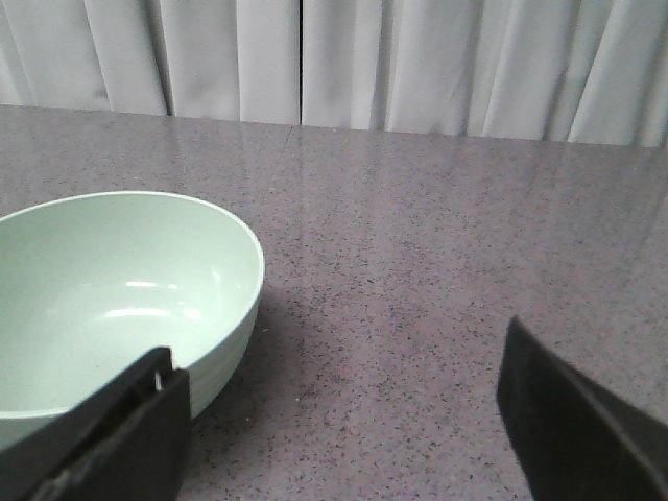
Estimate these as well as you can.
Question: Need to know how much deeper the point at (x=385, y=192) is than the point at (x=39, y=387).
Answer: Looks like 26.8cm.

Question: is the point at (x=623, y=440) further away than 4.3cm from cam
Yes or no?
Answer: yes

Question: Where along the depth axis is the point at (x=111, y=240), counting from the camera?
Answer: Approximately 38.4cm.

